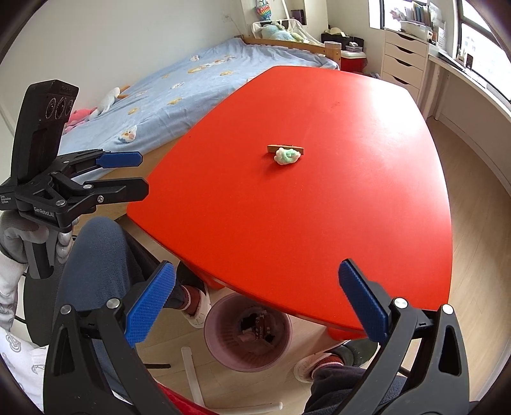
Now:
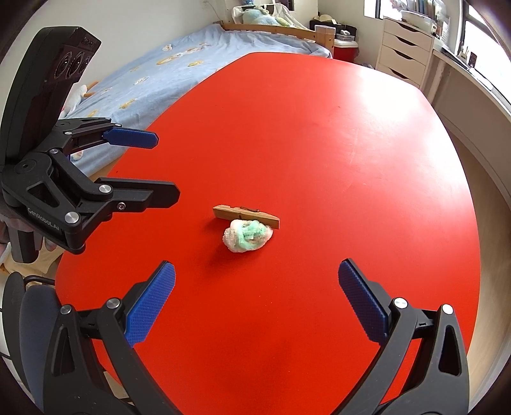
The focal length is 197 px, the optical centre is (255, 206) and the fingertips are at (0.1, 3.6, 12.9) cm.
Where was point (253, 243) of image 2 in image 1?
[291, 158]
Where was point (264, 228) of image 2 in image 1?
[296, 152]
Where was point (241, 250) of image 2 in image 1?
[285, 162]
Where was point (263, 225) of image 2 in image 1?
[295, 150]
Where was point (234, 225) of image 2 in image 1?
[281, 149]
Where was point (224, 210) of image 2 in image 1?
[273, 145]
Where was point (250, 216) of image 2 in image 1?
[288, 147]
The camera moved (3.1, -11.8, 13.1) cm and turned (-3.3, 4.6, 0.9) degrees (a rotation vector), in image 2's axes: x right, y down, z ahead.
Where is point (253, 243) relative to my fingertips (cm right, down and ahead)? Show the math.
In image 1: (291, 158)
Lens distortion: small
With the camera's turn undone = (291, 158) rotated by (3.3, -4.6, -0.9) degrees = (274, 146)
Shift in y = 146 - 243 = -97 px
Pixels from centre = 146 - 206 = -60 px
Depth = (focal length × move down - pixels from centre × move ahead) / shift = (197 × (-11.8) - (-60) × 13.1) / (-97) = (-2324.6 - (-786)) / (-97) = -1538.6 / (-97) = 15.9 cm
Right of the camera = (x - centre x) × depth / focal length = (253 - 255) × 15.9 / 197 = -0.2 cm
Down from the camera = (y - centre y) × depth / focal length = (243 - 206) × 15.9 / 197 = 3.0 cm
From the fingertips = (right, down, depth) - fingertips = (-0.2, 3.0, 15.9) - (0.1, 3.6, 12.9) = (-0.3, -0.6, 3.0) cm
If I closed now, would that point be between the fingertips? no
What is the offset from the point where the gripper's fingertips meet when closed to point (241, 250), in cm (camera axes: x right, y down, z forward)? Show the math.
In image 1: (285, 162)
Lens distortion: small
With the camera's turn undone = (285, 162) rotated by (3.3, -4.6, -0.9) degrees = (269, 150)
Shift in y = 150 - 250 = -100 px
Pixels from centre = 150 - 206 = -56 px
Depth = (focal length × move down - pixels from centre × move ahead) / shift = (197 × (-11.8) - (-56) × 13.1) / (-100) = (-2324.6 - (-733.6)) / (-100) = -1591 / (-100) = 15.9 cm
Right of the camera = (x - centre x) × depth / focal length = (241 - 255) × 15.9 / 197 = -1.1 cm
Down from the camera = (y - centre y) × depth / focal length = (250 - 206) × 15.9 / 197 = 3.6 cm
From the fingertips = (right, down, depth) - fingertips = (-1.1, 3.6, 15.9) - (0.1, 3.6, 12.9) = (-1.2, 0.0, 3.0) cm
If I closed now, would that point be between the fingertips? no
